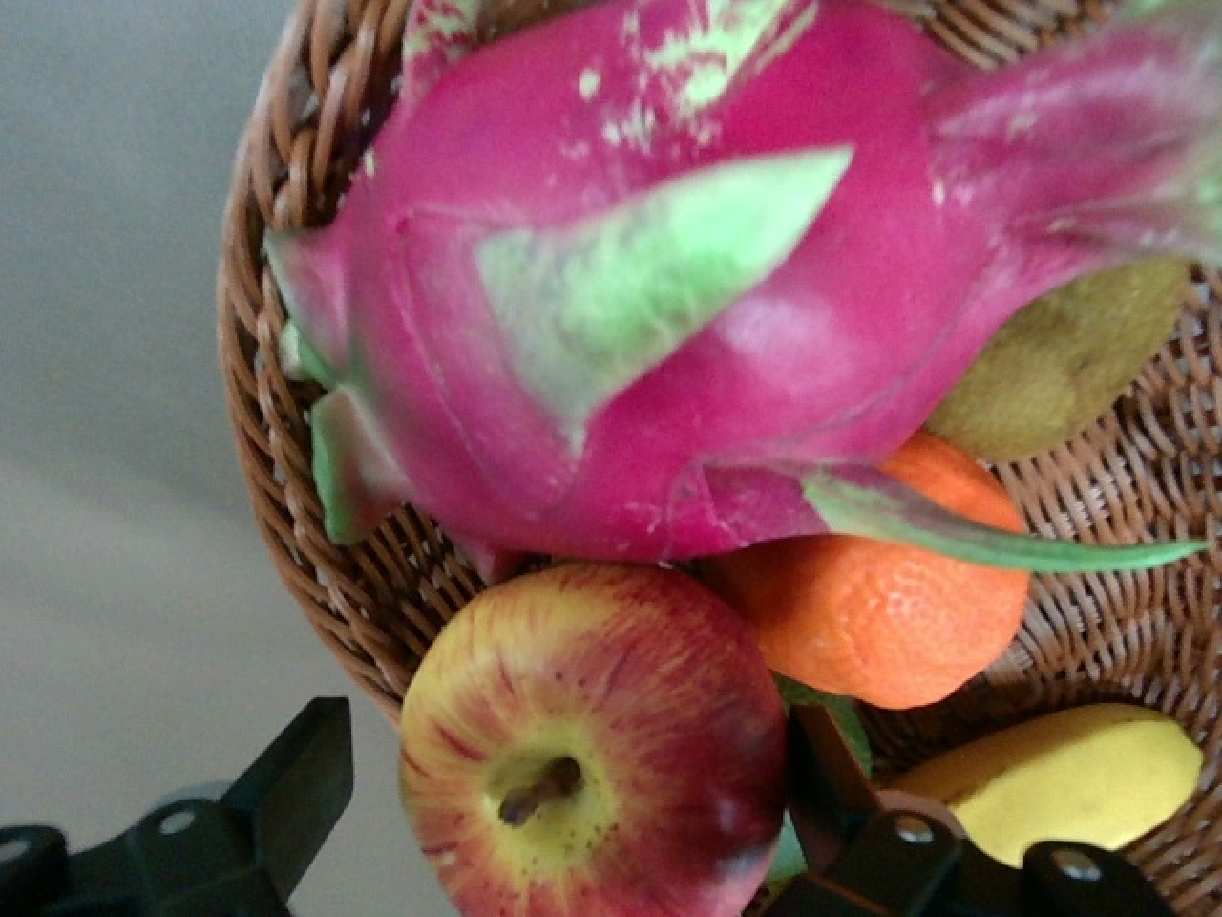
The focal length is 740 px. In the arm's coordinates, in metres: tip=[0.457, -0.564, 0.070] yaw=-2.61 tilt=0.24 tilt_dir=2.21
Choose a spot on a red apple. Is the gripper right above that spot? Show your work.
Red apple: at (592, 763)
Going straight down, the gripper lands at: (576, 592)
Gap right in the image ≈ 0.005 m
Gap up in the image ≈ 0.028 m (as if seen from straight overhead; perspective puts the point's pixel below the landing spot)
Image right, in the arm's axes = (cos(yaw), sin(yaw)) = (cos(-2.61), sin(-2.61)) = (-0.862, -0.507)
Image up, in the arm's axes = (-sin(yaw), cos(yaw)) = (0.507, -0.862)
Move = gap right · image right + gap up · image up = 0.005 · (-0.862, -0.507) + 0.028 · (0.507, -0.862) = (0.010, -0.027) m
Target = tip + move = (0.457, -0.564) + (0.010, -0.027) = (0.467, -0.591) m
Length of the move = √(0.010² + (-0.027)²) = 0.029 m
Lined up (within 0.02 m)? 0.029 ≥ 0.02, so no
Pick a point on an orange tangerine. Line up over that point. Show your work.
Orange tangerine: at (879, 593)
Going straight down, the gripper lands at: (576, 592)
Gap right in the image ≈ 0.064 m
Gap up in the image ≈ 0.038 m
Image right, in the arm's axes = (cos(yaw), sin(yaw)) = (cos(-2.61), sin(-2.61)) = (-0.862, -0.507)
Image up, in the arm's axes = (-sin(yaw), cos(yaw)) = (0.507, -0.862)
Move = gap right · image right + gap up · image up = 0.064 · (-0.862, -0.507) + 0.038 · (0.507, -0.862) = (-0.036, -0.065) m
Target = tip + move = (0.457, -0.564) + (-0.036, -0.065) = (0.421, -0.629) m
Length of the move = √((-0.036)² + (-0.065)²) = 0.074 m
Already lined up (within 0.02 m)? 0.074 ≥ 0.02, so no
